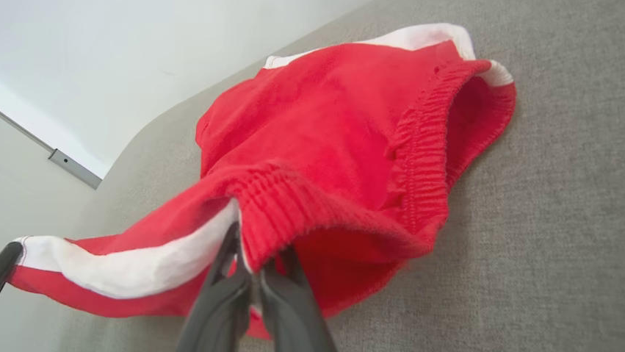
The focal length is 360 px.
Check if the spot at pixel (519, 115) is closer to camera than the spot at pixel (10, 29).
yes
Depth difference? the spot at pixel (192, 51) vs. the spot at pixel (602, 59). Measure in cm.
Around 55 cm, I think.
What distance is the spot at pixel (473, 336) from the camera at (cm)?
That's 14 cm.
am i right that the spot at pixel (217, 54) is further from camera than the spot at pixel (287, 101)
yes
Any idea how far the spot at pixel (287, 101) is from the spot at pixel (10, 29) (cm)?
About 89 cm apart.
